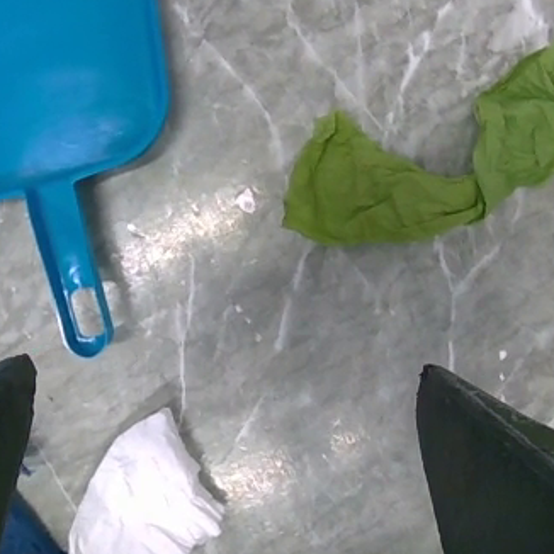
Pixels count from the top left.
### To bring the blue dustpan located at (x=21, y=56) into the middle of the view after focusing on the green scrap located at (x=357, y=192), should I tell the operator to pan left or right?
Left.

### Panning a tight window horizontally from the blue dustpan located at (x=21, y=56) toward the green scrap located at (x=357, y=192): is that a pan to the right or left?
Right.

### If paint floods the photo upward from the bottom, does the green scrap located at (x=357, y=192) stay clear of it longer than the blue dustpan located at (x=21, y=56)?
No.

